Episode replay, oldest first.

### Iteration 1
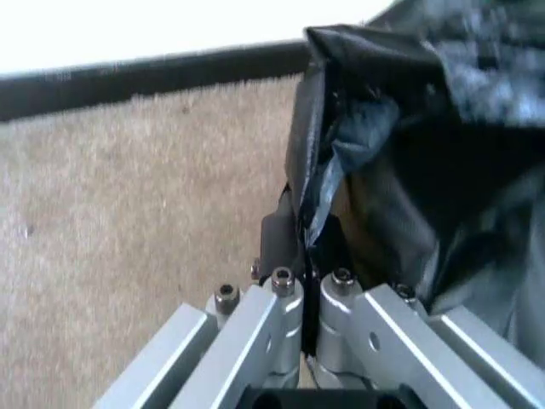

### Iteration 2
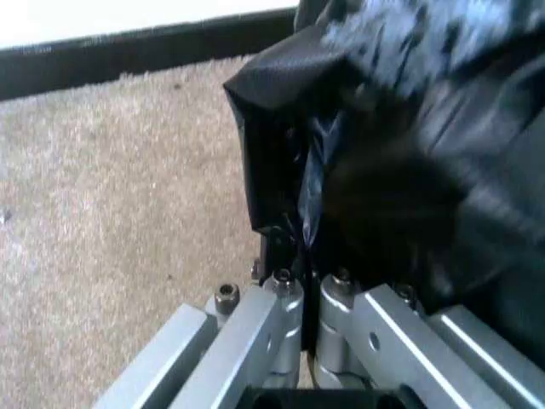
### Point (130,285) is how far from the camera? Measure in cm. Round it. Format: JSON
{"result_cm": 29}

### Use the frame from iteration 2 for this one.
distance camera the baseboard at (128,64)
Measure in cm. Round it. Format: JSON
{"result_cm": 39}

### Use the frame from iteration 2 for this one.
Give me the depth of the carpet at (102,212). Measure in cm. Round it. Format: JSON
{"result_cm": 32}

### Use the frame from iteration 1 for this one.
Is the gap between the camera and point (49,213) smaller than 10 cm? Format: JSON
{"result": false}

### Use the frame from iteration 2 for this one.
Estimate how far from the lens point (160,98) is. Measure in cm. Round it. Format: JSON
{"result_cm": 39}

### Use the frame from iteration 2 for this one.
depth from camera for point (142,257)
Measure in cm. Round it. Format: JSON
{"result_cm": 31}

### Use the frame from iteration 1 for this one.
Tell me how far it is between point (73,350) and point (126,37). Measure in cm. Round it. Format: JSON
{"result_cm": 30}

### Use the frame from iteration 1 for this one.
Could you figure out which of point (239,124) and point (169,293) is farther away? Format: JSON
{"result": "point (239,124)"}

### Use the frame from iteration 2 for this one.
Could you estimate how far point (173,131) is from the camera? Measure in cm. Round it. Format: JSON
{"result_cm": 37}

